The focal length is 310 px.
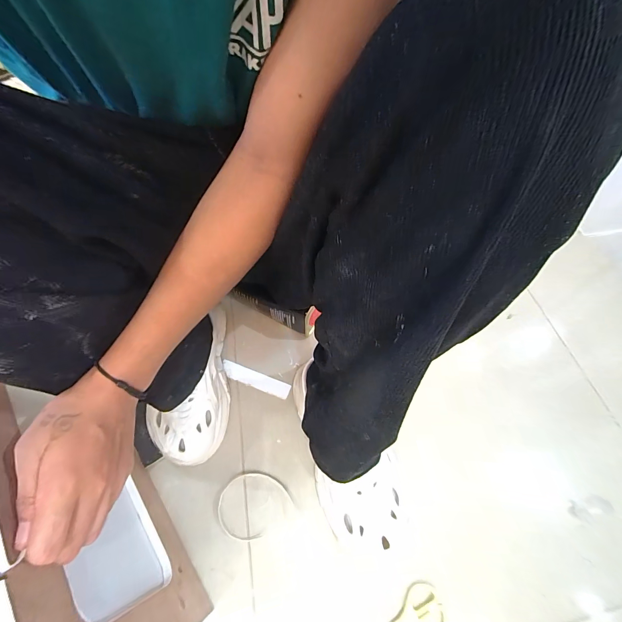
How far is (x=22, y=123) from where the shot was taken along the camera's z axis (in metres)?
0.166

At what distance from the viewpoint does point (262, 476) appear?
1.434 ft

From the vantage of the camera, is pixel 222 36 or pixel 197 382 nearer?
pixel 222 36

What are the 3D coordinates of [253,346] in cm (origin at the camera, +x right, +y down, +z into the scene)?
(-10.1, 6.3, 55.2)

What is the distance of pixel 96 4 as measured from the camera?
16.4 centimetres

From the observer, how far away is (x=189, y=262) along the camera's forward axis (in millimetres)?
247

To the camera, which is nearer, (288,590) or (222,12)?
(222,12)

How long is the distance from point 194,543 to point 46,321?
350 mm

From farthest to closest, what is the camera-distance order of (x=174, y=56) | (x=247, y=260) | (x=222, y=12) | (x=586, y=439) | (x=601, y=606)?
(x=586, y=439)
(x=601, y=606)
(x=247, y=260)
(x=174, y=56)
(x=222, y=12)

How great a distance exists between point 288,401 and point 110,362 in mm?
289

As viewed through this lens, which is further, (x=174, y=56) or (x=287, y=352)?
(x=287, y=352)

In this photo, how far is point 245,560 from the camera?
38.8 centimetres

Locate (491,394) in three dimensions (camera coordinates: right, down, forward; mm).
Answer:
(312, 146, 531)

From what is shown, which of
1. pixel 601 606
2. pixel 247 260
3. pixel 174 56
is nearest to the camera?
pixel 174 56

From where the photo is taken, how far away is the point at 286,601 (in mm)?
365

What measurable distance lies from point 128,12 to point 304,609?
548 mm

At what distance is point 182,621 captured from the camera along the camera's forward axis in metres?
0.301

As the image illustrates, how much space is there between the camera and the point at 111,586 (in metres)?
0.307

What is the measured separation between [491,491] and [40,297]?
596 millimetres

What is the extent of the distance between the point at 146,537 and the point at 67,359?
0.822 feet

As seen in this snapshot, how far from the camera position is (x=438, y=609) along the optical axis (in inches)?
14.23

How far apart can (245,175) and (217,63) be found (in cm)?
6.5

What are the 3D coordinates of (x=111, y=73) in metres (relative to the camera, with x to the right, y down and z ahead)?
(-0.126, -0.149, 0.201)
